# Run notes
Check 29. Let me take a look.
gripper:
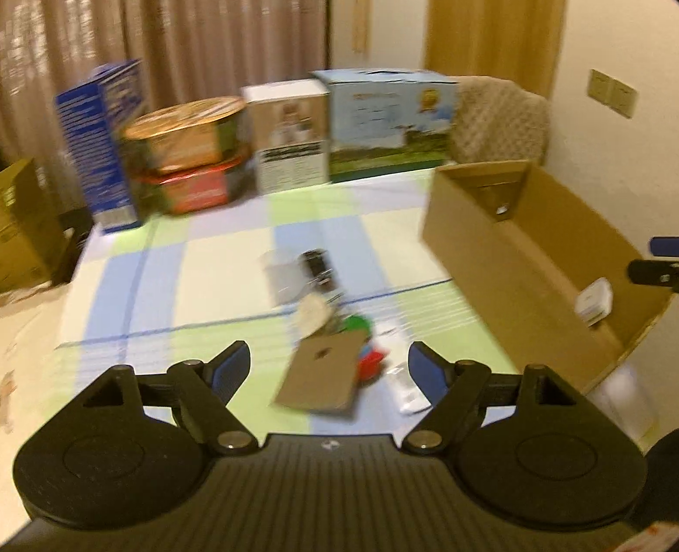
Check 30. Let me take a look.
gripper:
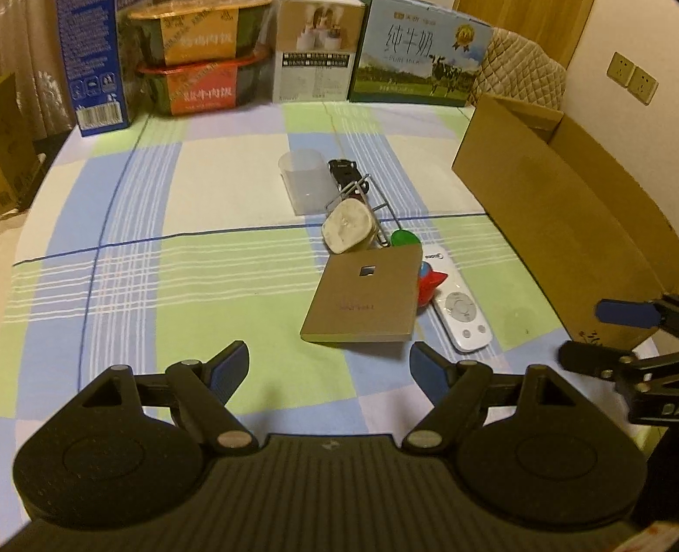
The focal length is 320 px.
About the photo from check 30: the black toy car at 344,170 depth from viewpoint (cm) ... 35
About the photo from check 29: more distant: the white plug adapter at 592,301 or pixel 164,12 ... pixel 164,12
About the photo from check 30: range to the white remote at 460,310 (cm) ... 27
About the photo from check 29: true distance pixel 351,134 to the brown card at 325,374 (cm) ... 43
